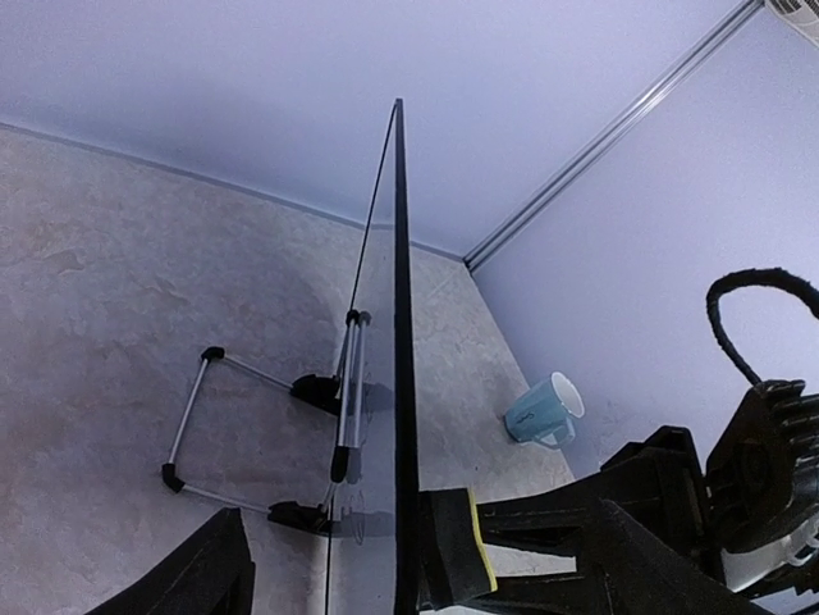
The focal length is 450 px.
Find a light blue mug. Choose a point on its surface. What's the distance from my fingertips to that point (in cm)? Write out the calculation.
Where the fingertips would meet: at (416, 532), depth: about 9.4 cm
Light blue mug: at (541, 415), depth: about 65.8 cm
Forward = object depth - fingertip depth = 65.8 - 9.4 = 56.4 cm
Right of the fingertips: about 19.8 cm
Down from the fingertips: about 11.3 cm
Total distance = sqrt(forward^2 + right^2 + down^2) = sqrt(56.4^2 + 19.8^2 + 11.3^2) = 60.8 cm
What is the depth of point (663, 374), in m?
0.740
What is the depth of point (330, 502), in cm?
38.7
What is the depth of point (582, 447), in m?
0.830
